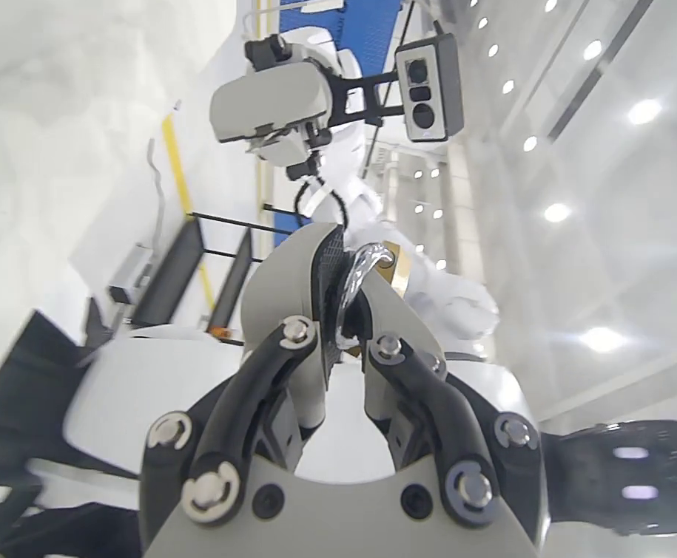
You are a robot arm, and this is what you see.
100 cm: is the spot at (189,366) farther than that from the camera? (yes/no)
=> No.
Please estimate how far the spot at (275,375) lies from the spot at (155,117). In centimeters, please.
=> 44.2 cm.
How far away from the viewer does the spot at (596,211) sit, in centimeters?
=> 340.2 cm.
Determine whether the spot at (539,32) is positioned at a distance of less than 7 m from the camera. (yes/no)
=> Yes.
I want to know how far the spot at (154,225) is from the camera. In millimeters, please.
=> 1967 mm.
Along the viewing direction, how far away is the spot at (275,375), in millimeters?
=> 84 mm.
